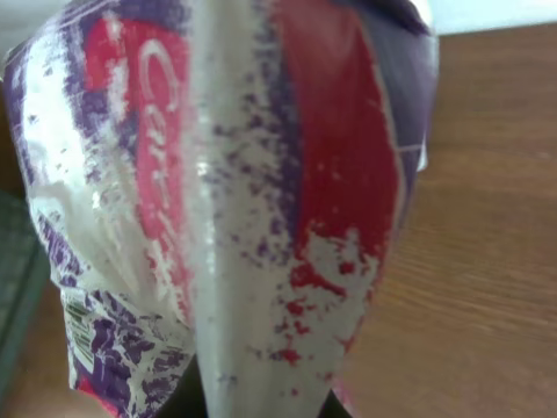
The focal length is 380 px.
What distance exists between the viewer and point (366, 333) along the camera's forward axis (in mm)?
326

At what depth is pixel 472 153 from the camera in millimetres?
330

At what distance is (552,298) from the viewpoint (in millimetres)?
279

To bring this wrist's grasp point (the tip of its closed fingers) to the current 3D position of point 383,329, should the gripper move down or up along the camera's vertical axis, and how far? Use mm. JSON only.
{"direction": "down", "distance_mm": 65}

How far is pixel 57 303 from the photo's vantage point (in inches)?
20.15

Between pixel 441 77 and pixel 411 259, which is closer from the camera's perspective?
pixel 411 259

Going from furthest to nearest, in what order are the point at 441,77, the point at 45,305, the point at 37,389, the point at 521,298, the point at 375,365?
the point at 45,305
the point at 37,389
the point at 441,77
the point at 375,365
the point at 521,298

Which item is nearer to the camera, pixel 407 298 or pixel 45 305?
pixel 407 298

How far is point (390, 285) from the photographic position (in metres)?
0.329

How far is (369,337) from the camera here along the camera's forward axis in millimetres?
323

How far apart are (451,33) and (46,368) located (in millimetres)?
623

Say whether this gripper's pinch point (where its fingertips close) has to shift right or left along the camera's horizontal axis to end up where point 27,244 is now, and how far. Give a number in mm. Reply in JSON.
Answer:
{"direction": "left", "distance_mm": 347}

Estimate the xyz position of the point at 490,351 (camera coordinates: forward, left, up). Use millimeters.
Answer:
(285, -153, -103)

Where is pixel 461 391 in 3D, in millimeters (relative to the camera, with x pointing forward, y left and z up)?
(286, -133, -134)

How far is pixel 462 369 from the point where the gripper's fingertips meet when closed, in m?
0.256

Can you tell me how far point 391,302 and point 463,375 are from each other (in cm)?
7.1

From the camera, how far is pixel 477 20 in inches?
13.63

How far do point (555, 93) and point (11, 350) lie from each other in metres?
0.705

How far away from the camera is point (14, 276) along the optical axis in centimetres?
49.4

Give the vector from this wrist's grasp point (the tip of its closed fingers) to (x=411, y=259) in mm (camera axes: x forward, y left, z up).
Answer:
(232, -119, -8)

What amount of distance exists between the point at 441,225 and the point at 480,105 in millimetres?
112

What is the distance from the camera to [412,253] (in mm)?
327

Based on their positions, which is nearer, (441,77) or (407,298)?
(407,298)

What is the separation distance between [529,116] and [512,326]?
16.7 cm

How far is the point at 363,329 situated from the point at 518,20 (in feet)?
0.968

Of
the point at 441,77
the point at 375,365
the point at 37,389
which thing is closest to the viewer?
the point at 375,365

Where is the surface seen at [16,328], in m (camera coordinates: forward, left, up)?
(0.516, 0.382, -0.174)
